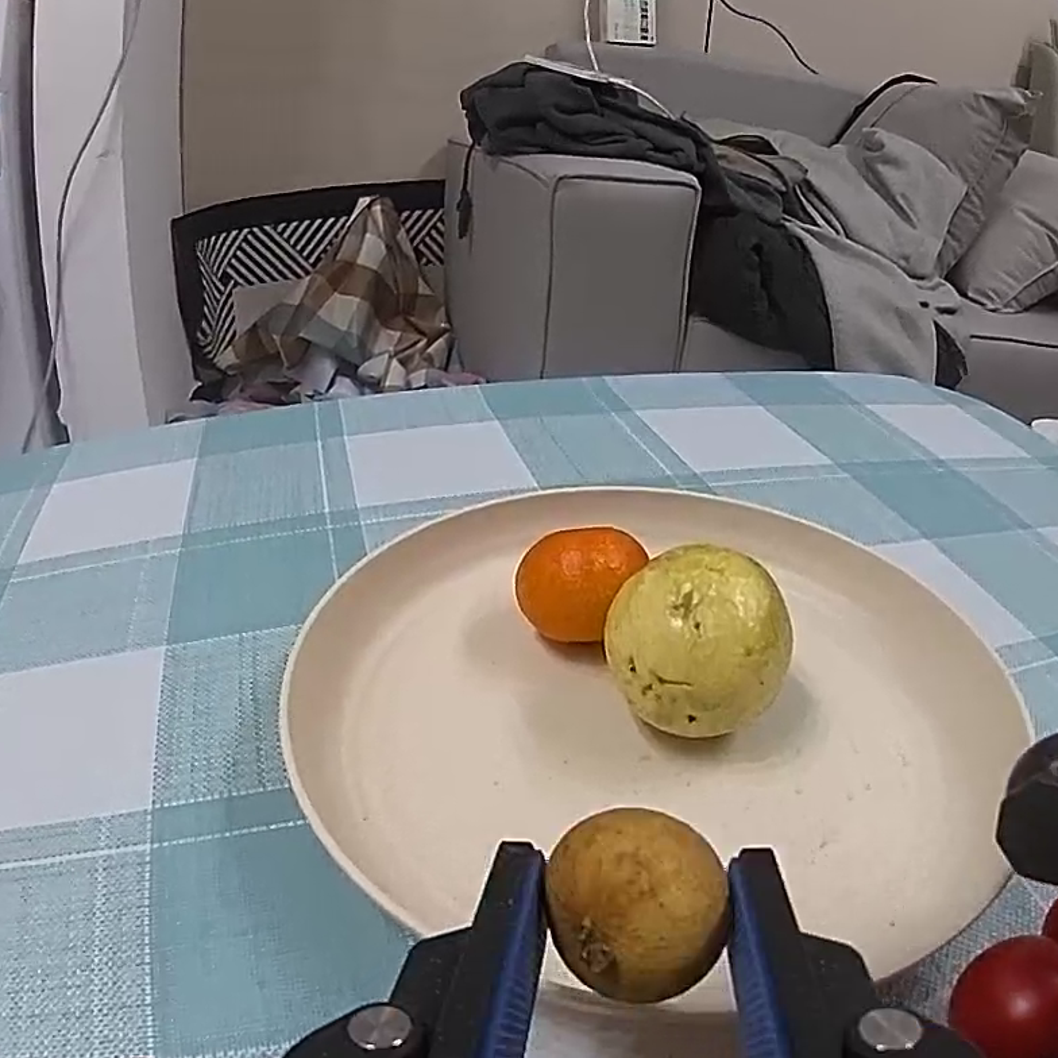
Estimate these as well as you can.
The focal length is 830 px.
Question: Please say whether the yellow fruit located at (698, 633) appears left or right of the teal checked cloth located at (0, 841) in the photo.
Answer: right

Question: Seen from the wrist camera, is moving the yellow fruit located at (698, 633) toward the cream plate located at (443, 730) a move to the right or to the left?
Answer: left

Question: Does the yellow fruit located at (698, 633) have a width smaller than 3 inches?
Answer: yes

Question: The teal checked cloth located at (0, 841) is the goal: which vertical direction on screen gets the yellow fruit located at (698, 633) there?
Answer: down

